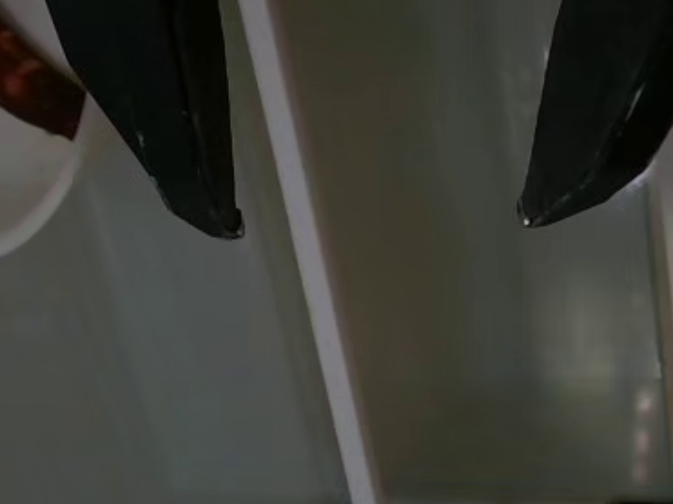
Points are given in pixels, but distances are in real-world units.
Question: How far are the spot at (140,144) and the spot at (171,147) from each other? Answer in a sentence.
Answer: The spot at (140,144) and the spot at (171,147) sit about 0.4 cm from each other.

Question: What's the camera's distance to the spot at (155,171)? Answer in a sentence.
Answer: Relative to the camera, the spot at (155,171) sits at a depth of 8.7 cm.

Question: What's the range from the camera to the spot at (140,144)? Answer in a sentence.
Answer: The spot at (140,144) is at a depth of 8.3 cm.

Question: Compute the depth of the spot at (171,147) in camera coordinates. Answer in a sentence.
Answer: The camera is separated from the spot at (171,147) by 8.4 cm.

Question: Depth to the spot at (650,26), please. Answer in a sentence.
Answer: Judging by eye, the spot at (650,26) is 7.3 cm from the camera.

